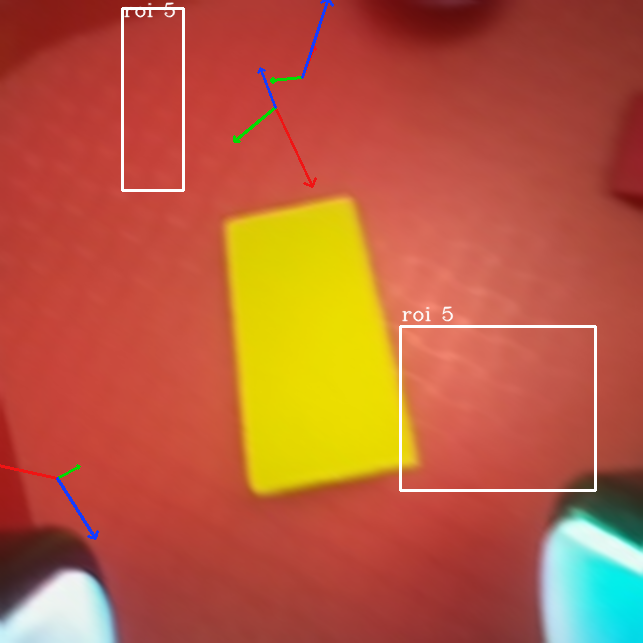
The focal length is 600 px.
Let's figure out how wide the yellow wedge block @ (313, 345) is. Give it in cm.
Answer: Roughly 3.0 cm.
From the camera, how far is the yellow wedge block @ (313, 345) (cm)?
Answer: Roughly 11.5 cm.
